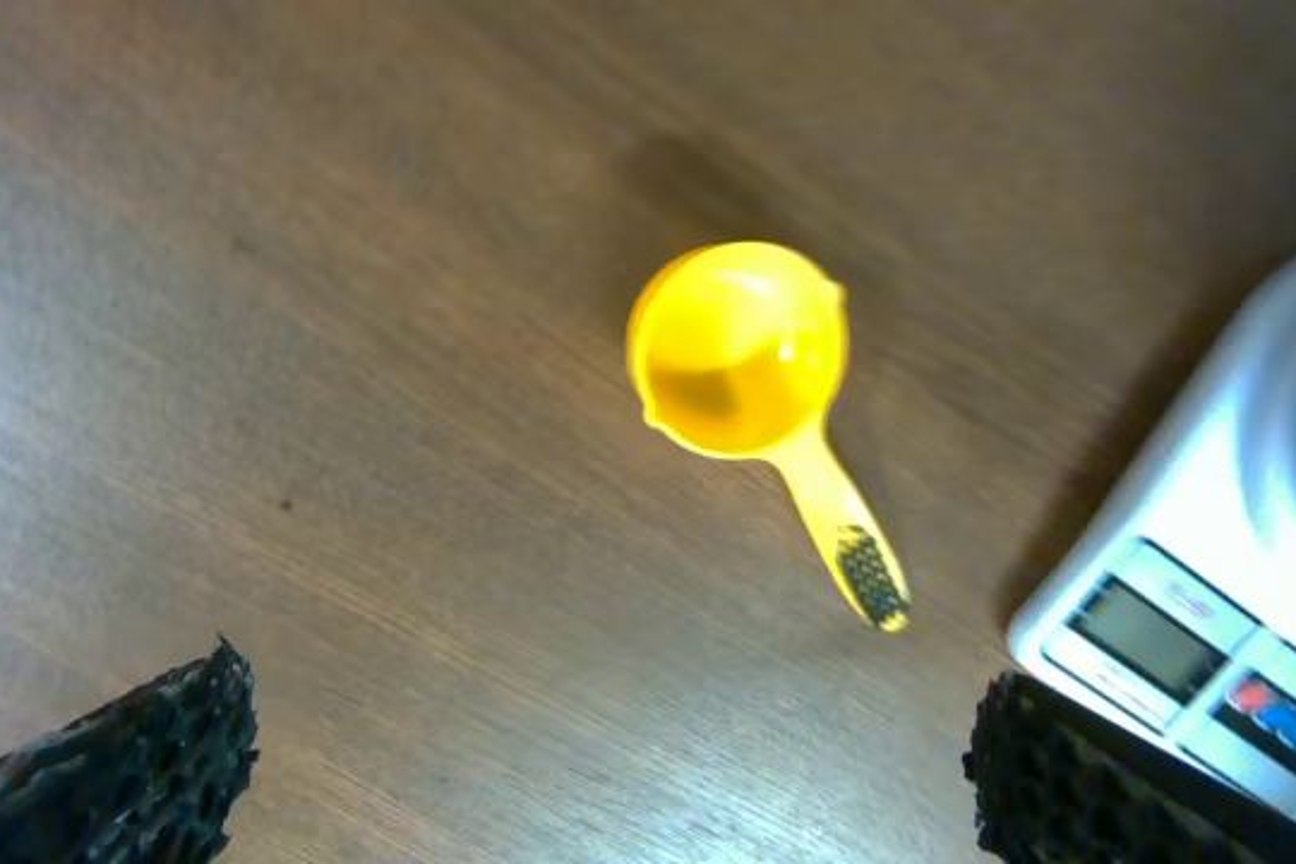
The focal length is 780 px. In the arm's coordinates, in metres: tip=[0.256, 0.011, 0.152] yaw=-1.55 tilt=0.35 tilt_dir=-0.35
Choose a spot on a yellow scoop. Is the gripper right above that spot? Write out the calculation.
Yellow scoop: at (735, 334)
Where the gripper would land: (559, 467)
Offset right in the picture ≈ 0.057 m
Offset up in the picture ≈ 0.045 m
Picture right, in the arm's axes = (cos(yaw), sin(yaw)) = (cos(-1.55), sin(-1.55)) = (0.021, -1.000)
Picture up, in the arm's axes = (-sin(yaw), cos(yaw)) = (1.000, 0.021)
Move = offset right · picture right + offset up · picture up = 0.057 · (0.021, -1.000) + 0.045 · (1.000, 0.021) = (0.046, -0.056) m
New position = tip + move = (0.256, 0.011) + (0.046, -0.056) = (0.302, -0.045) m
Length of the move = √(0.046² + (-0.056)²) = 0.072 m
Lined up (within 0.02 m)? 0.072 ≥ 0.02, so no
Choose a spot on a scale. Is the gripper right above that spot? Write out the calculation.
Scale: at (1206, 622)
Where the gripper would land: (559, 467)
Offset right in the picture ≈ 0.235 m
Offset up in the picture ≈ -0.057 m
Picture right, in the arm's axes = (cos(yaw), sin(yaw)) = (cos(-1.55), sin(-1.55)) = (0.021, -1.000)
Picture up, in the arm's axes = (-sin(yaw), cos(yaw)) = (1.000, 0.021)
Move = offset right · picture right + offset up · picture up = 0.235 · (0.021, -1.000) + (-0.057) · (1.000, 0.021) = (-0.052, -0.236) m
New position = tip + move = (0.256, 0.011) + (-0.052, -0.236) = (0.204, -0.225) m
Length of the move = √((-0.052)² + (-0.236)²) = 0.242 m
Lined up (within 0.02 m)? 0.242 ≥ 0.02, so no
